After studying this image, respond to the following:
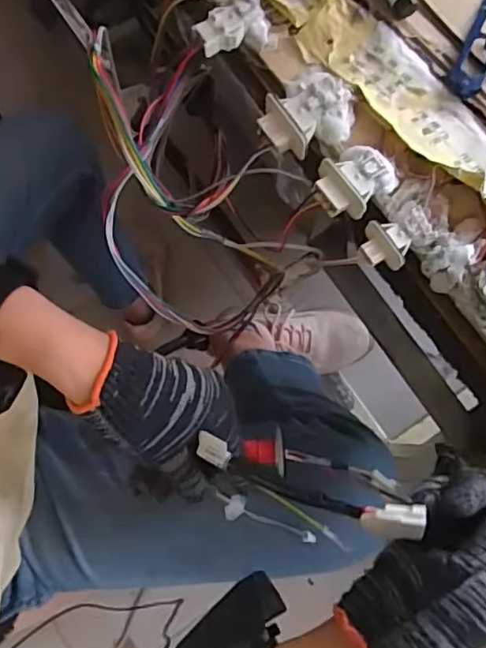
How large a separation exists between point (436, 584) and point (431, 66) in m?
0.31

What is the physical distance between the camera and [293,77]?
1.238 ft

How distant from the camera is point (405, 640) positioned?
11.87 inches

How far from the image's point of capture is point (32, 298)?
0.34m

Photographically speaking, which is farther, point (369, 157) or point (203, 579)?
point (203, 579)

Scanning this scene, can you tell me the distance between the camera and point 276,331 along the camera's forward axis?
0.82m

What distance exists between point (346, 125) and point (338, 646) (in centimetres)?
30.4

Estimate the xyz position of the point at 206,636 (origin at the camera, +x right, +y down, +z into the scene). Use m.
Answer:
(-0.023, 0.193, 0.375)

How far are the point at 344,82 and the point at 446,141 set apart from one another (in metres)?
0.08

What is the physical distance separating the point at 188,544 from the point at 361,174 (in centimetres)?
31.6

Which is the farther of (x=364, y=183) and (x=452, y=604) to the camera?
(x=364, y=183)

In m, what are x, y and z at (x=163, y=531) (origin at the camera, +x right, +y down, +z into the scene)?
(-0.064, 0.165, 0.477)

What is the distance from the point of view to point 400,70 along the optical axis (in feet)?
1.23

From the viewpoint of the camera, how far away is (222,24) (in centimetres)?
36.6

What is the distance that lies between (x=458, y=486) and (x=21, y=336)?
0.26 m

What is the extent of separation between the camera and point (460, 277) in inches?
13.65

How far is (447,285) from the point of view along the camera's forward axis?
352mm

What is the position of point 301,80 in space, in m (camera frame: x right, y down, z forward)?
(0.039, -0.163, 0.375)

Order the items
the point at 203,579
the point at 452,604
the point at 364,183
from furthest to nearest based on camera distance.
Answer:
the point at 203,579 > the point at 364,183 > the point at 452,604

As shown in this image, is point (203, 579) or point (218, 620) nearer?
point (218, 620)

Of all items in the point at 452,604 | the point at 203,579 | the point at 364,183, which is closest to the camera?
the point at 452,604

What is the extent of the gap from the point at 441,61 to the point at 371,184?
0.354 ft

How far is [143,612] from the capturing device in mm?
1044
